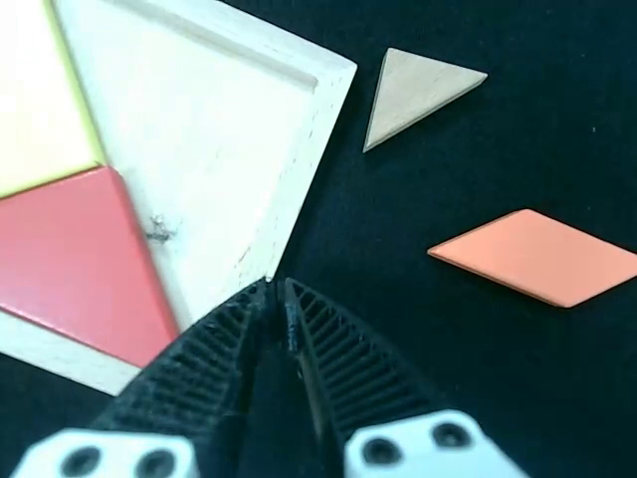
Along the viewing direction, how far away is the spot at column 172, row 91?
The camera is 5.9 inches from the spot at column 172, row 91.
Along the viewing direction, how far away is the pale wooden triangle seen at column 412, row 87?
The camera is 6.0 inches from the pale wooden triangle seen at column 412, row 87.
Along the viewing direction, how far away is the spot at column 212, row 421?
The camera is 3.2 inches from the spot at column 212, row 421.
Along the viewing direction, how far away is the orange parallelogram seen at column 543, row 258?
The camera is 5.9 inches from the orange parallelogram seen at column 543, row 258.
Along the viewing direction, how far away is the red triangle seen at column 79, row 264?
The camera is 5.6 inches from the red triangle seen at column 79, row 264.
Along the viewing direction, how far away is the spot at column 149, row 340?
The camera is 5.6 inches from the spot at column 149, row 340.
